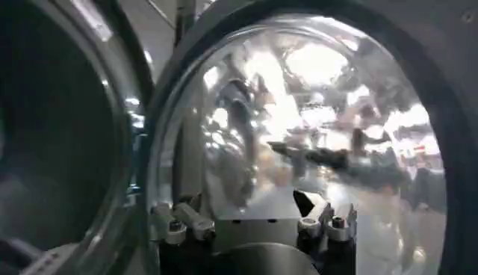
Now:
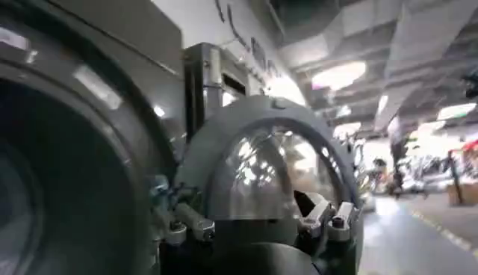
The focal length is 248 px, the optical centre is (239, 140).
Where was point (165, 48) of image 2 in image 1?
out of view
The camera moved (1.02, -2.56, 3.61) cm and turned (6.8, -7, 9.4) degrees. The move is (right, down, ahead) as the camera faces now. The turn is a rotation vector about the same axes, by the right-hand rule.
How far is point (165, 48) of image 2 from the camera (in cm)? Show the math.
In image 1: out of view, so can't triangulate
Depth: about 56.0 cm
